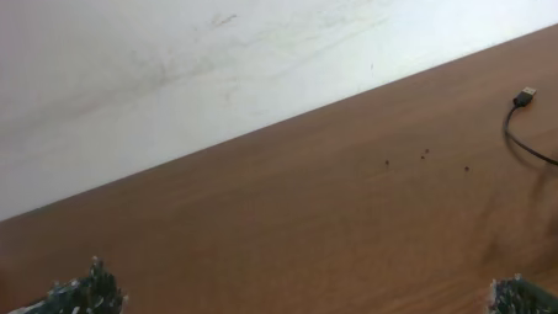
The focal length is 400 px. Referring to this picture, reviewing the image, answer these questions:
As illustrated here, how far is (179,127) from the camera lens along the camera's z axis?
63.6cm

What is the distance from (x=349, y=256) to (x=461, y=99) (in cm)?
28.0

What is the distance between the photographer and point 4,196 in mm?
679

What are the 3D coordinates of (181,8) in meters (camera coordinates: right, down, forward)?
(-0.130, -0.202, 0.554)

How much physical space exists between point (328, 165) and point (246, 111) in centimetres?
20.5

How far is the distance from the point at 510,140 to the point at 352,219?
18.2cm

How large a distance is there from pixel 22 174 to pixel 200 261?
1.370ft

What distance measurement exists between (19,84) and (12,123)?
0.065 meters

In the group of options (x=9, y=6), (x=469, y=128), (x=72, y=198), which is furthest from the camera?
(x=72, y=198)

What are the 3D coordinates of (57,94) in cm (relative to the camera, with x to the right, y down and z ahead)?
(-31.7, -9.1, 60.5)

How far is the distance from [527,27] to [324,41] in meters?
0.319

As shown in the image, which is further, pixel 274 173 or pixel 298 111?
pixel 298 111

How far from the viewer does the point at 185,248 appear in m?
0.437

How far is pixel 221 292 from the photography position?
1.180ft

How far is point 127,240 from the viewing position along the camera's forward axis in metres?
0.493

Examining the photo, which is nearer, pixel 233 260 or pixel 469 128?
pixel 233 260

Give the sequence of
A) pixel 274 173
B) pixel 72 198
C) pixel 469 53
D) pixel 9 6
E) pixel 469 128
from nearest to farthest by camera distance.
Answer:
pixel 469 128 → pixel 274 173 → pixel 9 6 → pixel 469 53 → pixel 72 198

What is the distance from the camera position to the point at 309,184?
45.3 centimetres

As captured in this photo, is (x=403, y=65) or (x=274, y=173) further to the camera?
(x=403, y=65)

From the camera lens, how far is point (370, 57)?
595 millimetres

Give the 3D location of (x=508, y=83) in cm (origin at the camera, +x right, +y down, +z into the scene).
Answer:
(29.2, -9.4, 48.2)

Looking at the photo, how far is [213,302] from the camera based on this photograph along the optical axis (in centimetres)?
35.3

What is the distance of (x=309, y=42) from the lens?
1.910 feet
